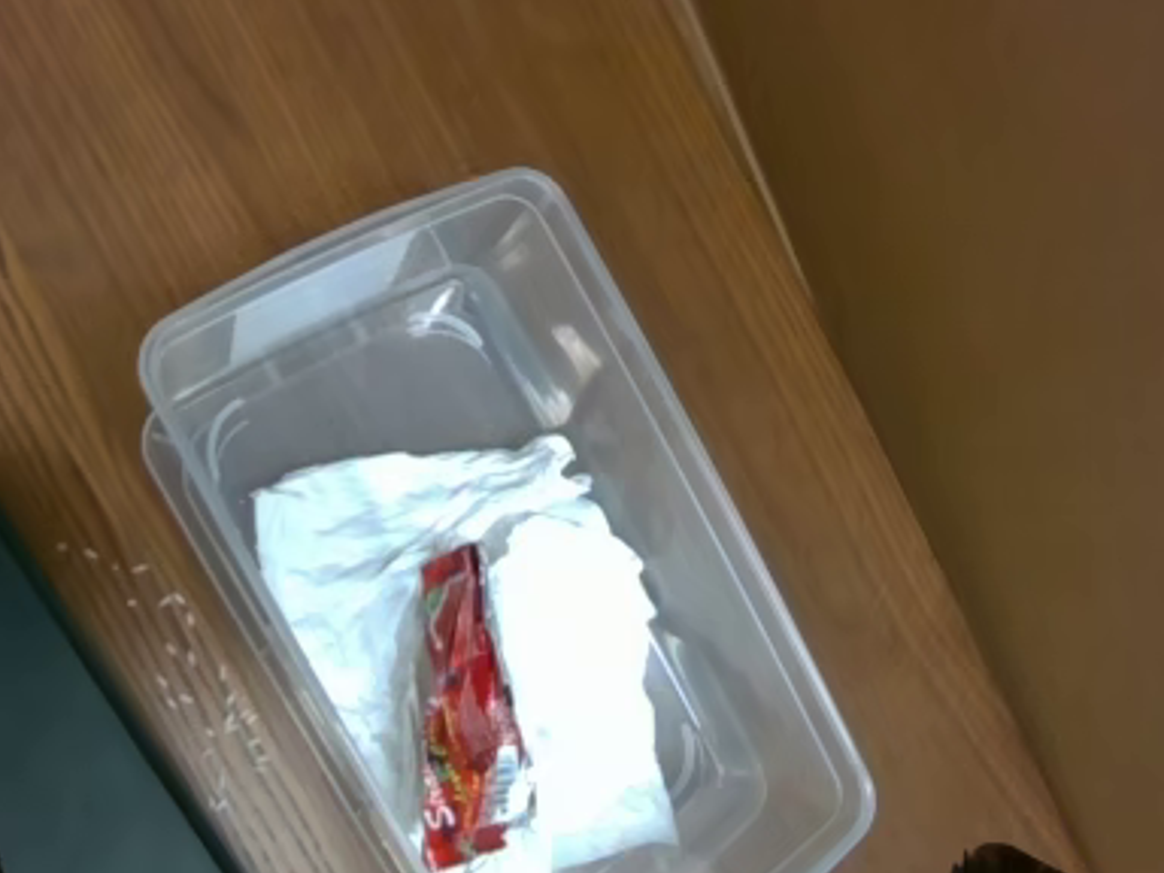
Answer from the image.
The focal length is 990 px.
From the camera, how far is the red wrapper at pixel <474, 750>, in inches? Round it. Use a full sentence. The red wrapper at pixel <474, 750> has a depth from the camera of 16 inches.
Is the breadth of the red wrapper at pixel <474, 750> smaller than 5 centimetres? yes
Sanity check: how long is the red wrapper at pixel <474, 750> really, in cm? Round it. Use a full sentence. The span of the red wrapper at pixel <474, 750> along its longest direction is 13 centimetres.
